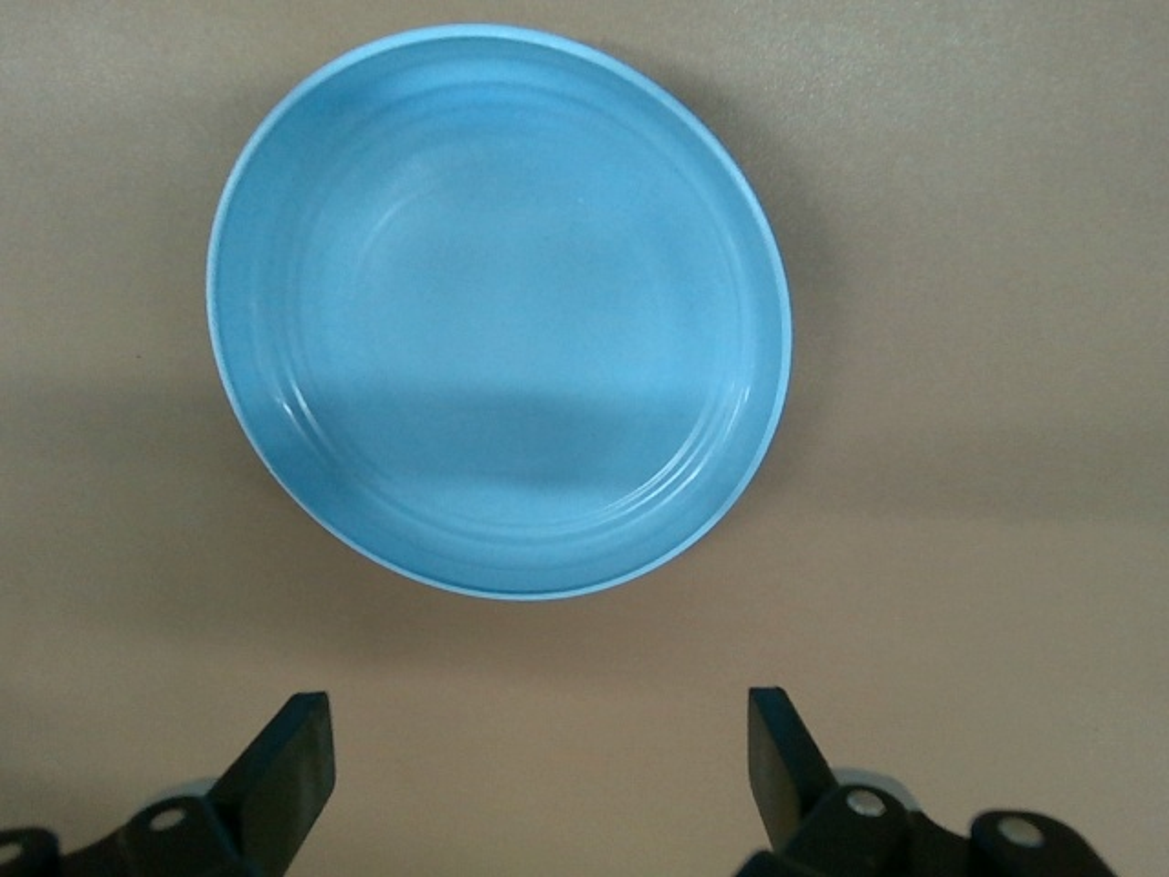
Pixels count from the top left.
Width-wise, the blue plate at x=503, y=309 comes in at 193 mm.
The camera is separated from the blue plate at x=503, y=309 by 250 mm.
